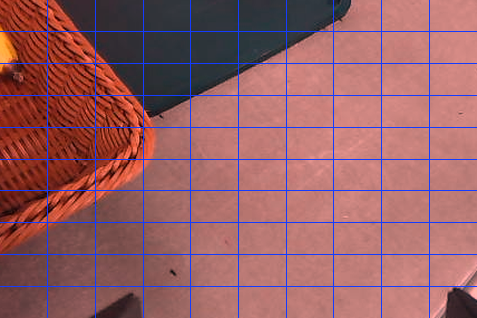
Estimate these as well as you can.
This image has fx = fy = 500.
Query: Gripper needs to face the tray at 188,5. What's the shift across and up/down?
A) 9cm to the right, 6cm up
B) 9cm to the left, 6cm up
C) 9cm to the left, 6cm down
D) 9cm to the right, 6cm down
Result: B
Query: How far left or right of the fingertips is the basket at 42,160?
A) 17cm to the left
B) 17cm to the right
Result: A
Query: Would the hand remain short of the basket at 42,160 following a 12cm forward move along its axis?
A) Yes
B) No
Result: A
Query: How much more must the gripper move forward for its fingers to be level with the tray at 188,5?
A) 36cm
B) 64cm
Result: A
